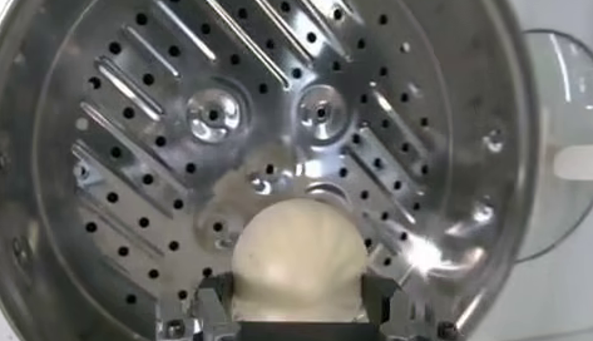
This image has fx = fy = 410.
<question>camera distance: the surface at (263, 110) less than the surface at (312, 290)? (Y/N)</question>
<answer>N</answer>
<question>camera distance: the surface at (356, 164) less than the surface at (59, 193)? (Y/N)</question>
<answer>N</answer>
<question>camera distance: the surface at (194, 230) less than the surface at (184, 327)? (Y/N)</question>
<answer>N</answer>
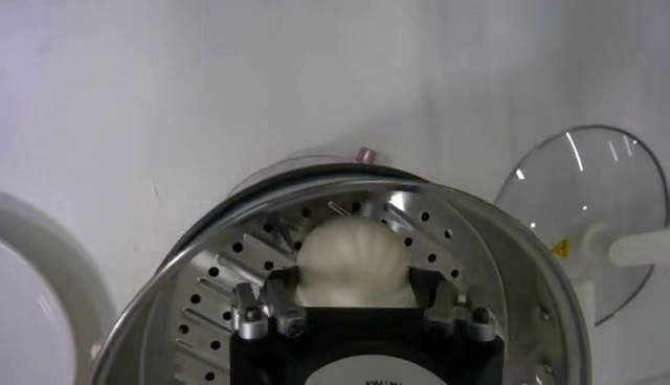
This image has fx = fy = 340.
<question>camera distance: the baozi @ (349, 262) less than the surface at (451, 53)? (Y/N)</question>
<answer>Y</answer>
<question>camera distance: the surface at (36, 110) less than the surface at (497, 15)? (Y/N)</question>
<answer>Y</answer>
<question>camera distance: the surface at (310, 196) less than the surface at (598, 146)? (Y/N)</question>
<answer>Y</answer>
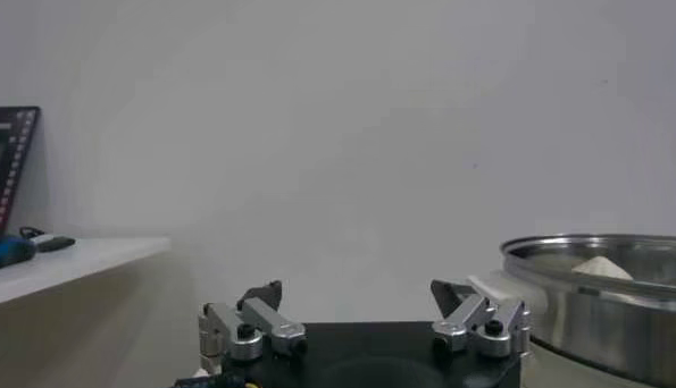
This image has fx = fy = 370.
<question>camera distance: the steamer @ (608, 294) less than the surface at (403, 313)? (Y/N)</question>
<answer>Y</answer>
